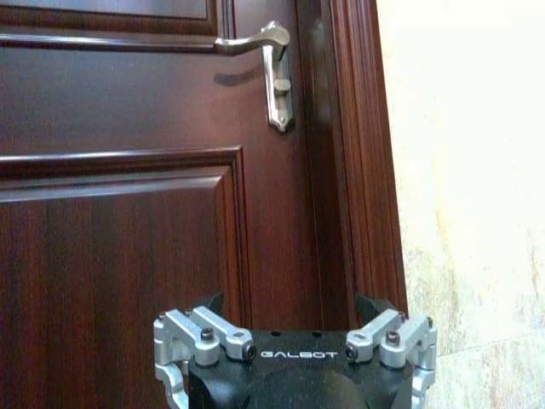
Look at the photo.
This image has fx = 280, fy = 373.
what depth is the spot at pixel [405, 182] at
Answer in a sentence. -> The spot at pixel [405, 182] sits 396 mm from the camera.
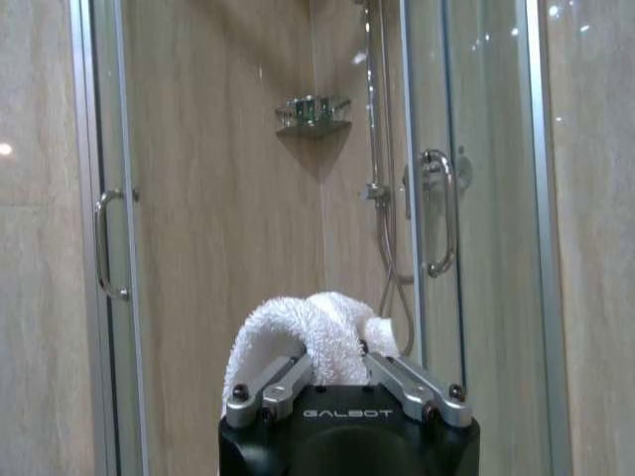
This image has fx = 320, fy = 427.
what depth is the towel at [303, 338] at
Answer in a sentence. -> The towel at [303, 338] sits 175 mm from the camera.
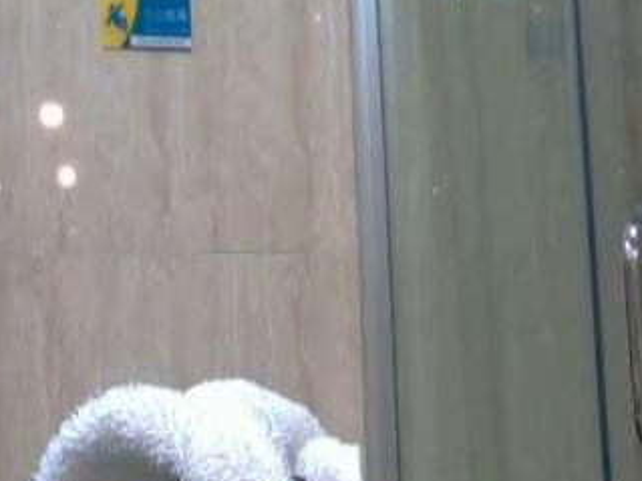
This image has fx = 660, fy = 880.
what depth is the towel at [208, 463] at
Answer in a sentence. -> The towel at [208, 463] sits 167 mm from the camera.
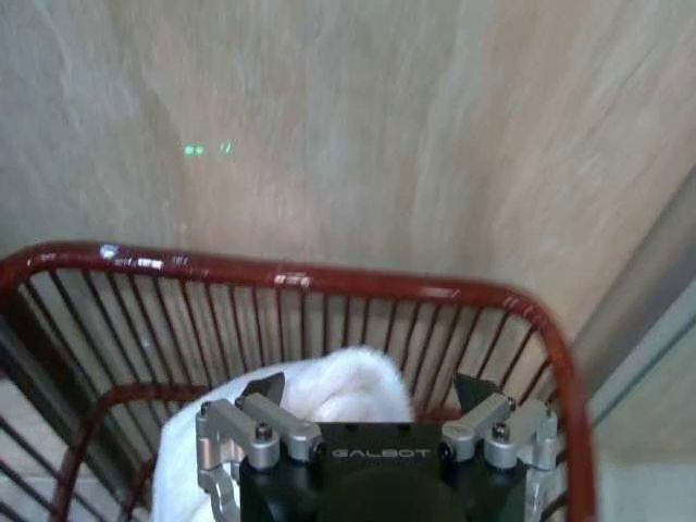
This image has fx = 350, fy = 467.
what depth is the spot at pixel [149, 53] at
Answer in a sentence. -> The spot at pixel [149, 53] sits 186 mm from the camera.
